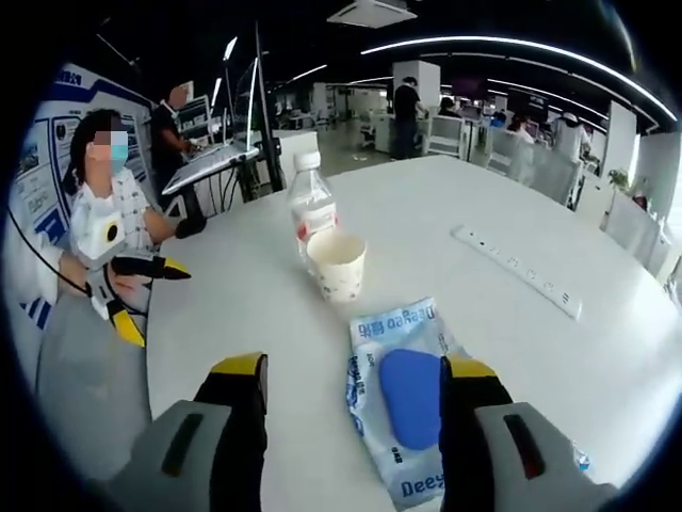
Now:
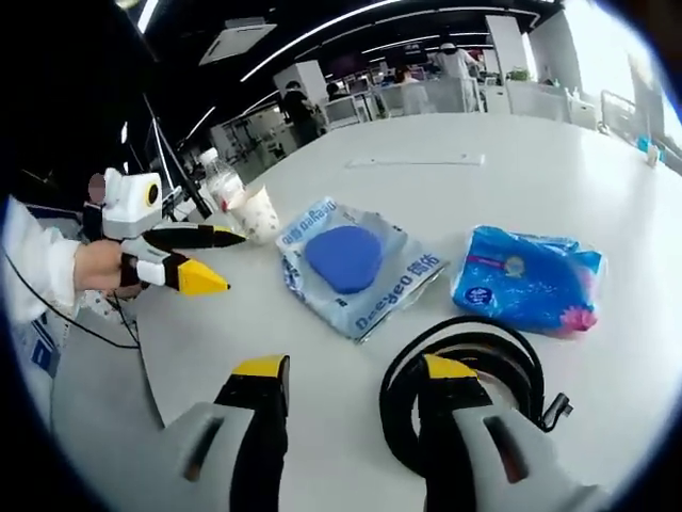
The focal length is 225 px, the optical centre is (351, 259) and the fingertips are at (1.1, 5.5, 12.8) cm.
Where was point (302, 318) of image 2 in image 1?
[352, 453]
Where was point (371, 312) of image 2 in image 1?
[419, 481]
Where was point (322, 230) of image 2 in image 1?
[408, 343]
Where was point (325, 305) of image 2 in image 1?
[381, 453]
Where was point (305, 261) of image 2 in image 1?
[376, 377]
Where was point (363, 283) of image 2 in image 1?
[425, 444]
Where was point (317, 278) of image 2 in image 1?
[382, 410]
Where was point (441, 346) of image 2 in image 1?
out of view
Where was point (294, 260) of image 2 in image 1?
[365, 369]
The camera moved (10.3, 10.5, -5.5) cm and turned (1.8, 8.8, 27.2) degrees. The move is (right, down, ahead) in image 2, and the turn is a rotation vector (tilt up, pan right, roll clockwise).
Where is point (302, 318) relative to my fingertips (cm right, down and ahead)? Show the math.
Same point in image 1: (352, 453)
Lens distortion: too large to triangulate
Depth ≈ 20.7 cm
Right of the camera ≈ -4.7 cm
Down from the camera ≈ 5.6 cm
Offset = (right, down, depth) - fingertips = (-4.7, 5.6, 20.7) - (1.1, 5.5, 12.8) = (-5.8, 0.1, 7.9) cm
If I closed now, would that point be between the fingertips? no
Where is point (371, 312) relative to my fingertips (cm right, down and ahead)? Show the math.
Same point in image 1: (419, 481)
Lens distortion: too large to triangulate
Depth ≈ 17.4 cm
Right of the camera = (x - centre x) × depth / focal length = (371 - 351) × 17.4 / 225 = 1.5 cm
Down from the camera = (y - centre y) × depth / focal length = (312 - 259) × 17.4 / 225 = 4.1 cm
Offset = (right, down, depth) - fingertips = (1.5, 4.1, 17.4) - (1.1, 5.5, 12.8) = (0.4, -1.4, 4.6) cm
If I closed now, would that point be between the fingertips? no
